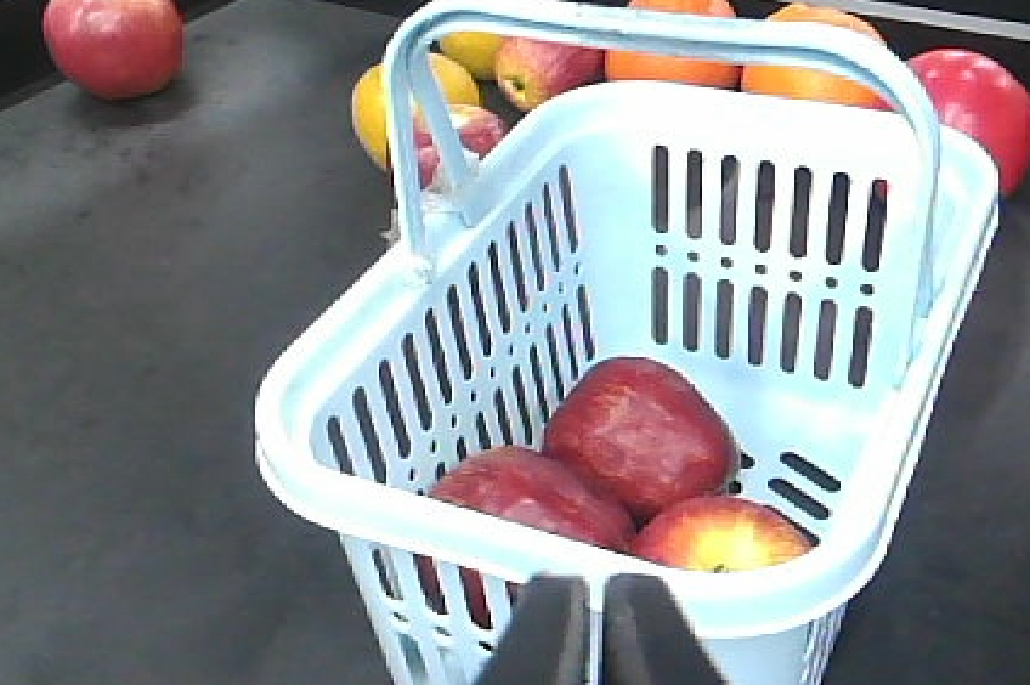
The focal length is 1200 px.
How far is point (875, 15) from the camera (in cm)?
79.6
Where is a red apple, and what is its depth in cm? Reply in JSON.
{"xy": [108, 25], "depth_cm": 87.0}
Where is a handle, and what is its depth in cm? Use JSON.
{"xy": [746, 42], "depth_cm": 34.4}
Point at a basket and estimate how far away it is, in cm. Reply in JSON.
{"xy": [778, 248], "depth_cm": 54.7}
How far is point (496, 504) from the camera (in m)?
0.442
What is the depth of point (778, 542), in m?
0.429
